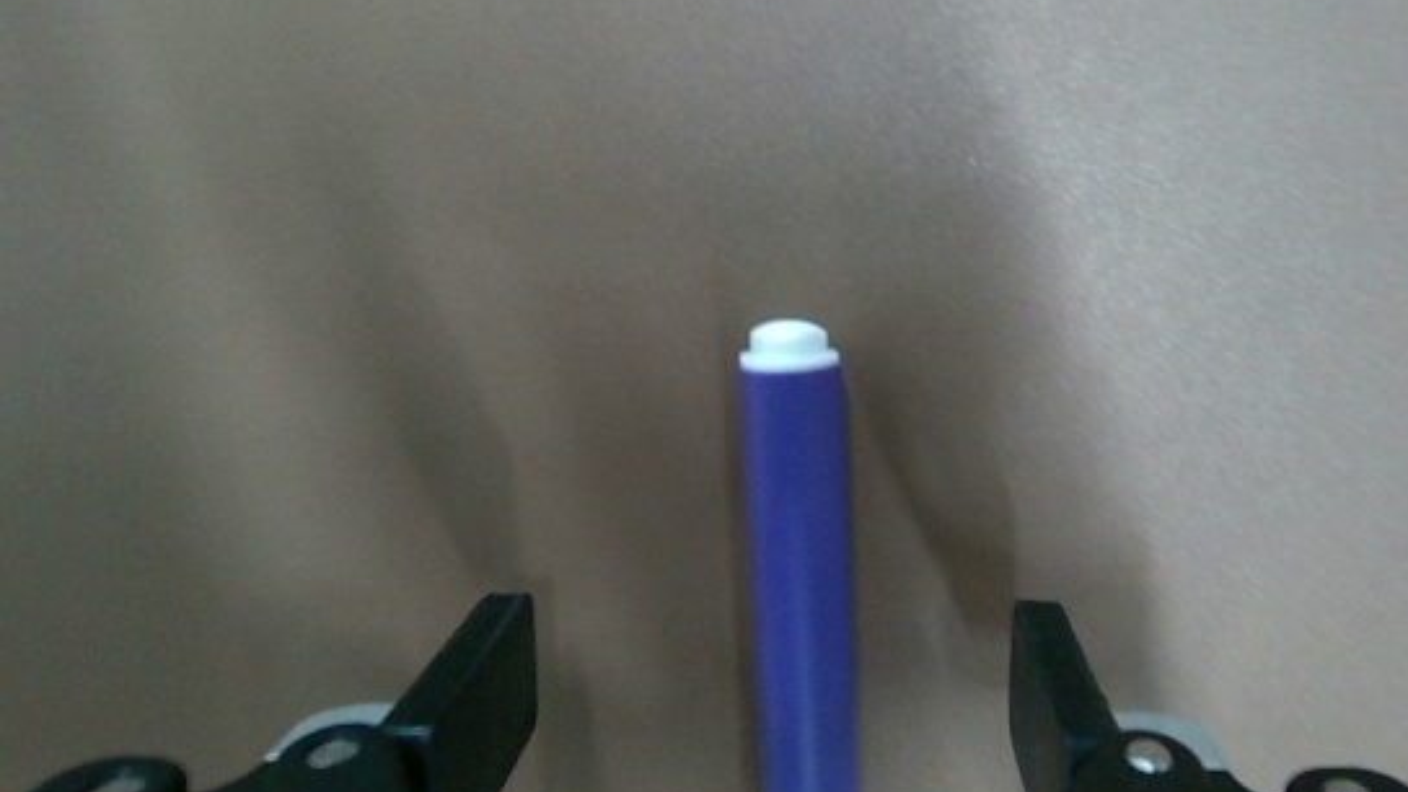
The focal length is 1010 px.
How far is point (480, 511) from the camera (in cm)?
16.1
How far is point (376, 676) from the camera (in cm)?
16.4
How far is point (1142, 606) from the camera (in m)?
0.154
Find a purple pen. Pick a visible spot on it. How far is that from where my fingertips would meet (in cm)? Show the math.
Where the fingertips would meet: pixel (773, 639), depth ~ 16.4 cm
Purple pen: pixel (798, 599), depth ~ 15.2 cm
Forward = object depth - fingertip depth = 15.2 - 16.4 = -1.2 cm
Right of the fingertips ~ 0.5 cm
Down from the fingertips ~ -1.1 cm
Distance = sqrt(forward**2 + right**2 + down**2) = sqrt((-1.2)**2 + 0.5**2 + (-1.1)**2) = 1.7 cm
